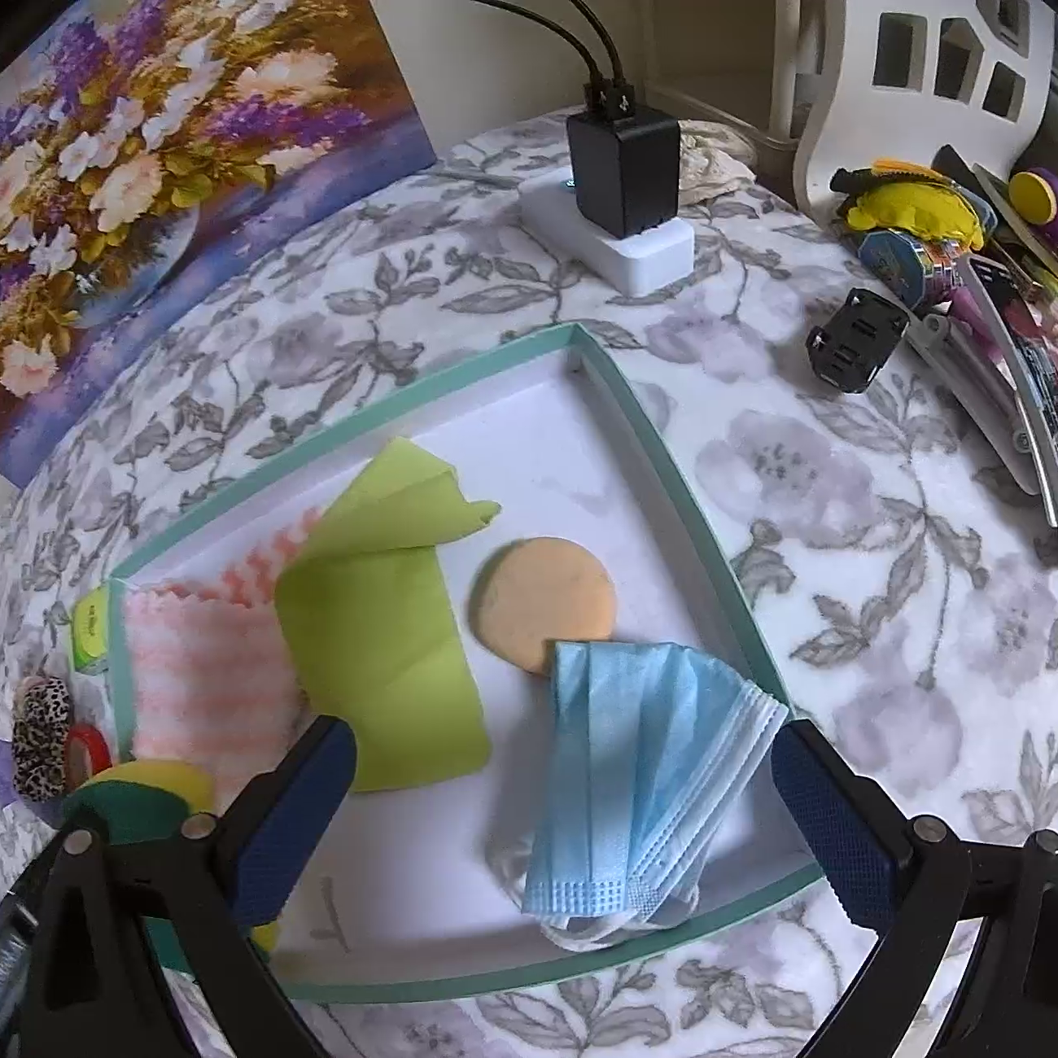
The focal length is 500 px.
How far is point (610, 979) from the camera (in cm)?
14.4
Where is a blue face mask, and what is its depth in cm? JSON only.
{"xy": [661, 732], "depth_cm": 14.6}
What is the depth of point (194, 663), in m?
0.158
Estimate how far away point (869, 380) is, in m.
0.180
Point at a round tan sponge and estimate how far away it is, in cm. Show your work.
Pixel: (548, 589)
Opposite edges: (478, 638), (602, 567)
Apparent size = sqrt((602 - 478)^2 + (638 - 567)^2) = 143 px
True size ≈ 5.1 cm
Distance = focal length * true size / apparent size = 500 * 5.1 / 143 = 17.8 cm
